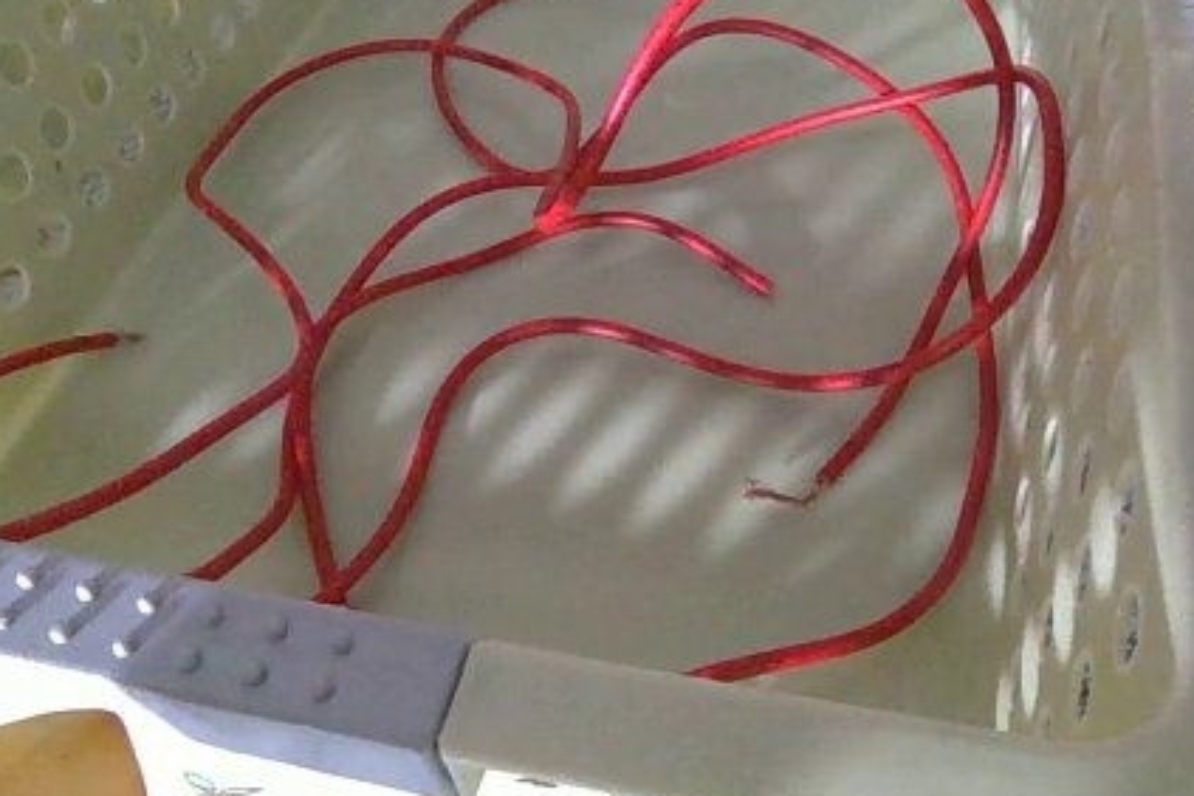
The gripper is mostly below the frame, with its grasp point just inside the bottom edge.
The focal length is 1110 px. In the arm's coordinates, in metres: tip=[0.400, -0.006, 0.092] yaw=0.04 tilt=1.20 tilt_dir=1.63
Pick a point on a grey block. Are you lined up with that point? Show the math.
Grey block: pixel (131, 636)
Where the gripper would land if lowered vertically: (688, 760)
Gap right in the image ~ -0.051 m
Gap up in the image ~ 0.011 m
Image right, in the arm's axes = (cos(yaw), sin(yaw)) = (cos(0.04), sin(0.04)) = (0.999, 0.040)
Image up, in the arm's axes = (-sin(yaw), cos(yaw)) = (-0.040, 0.999)
Move = gap right * image right + gap up * image up = -0.051 * (0.999, 0.040) + 0.011 * (-0.040, 0.999) = (-0.051, 0.009) m
Target = tip + move = (0.400, -0.006) + (-0.051, 0.009) = (0.349, 0.003) m
Distance to move = sqrt((-0.051)**2 + 0.009**2) = 0.052 m
Lined up (within 0.02 m)? 0.052 >= 0.02, so no
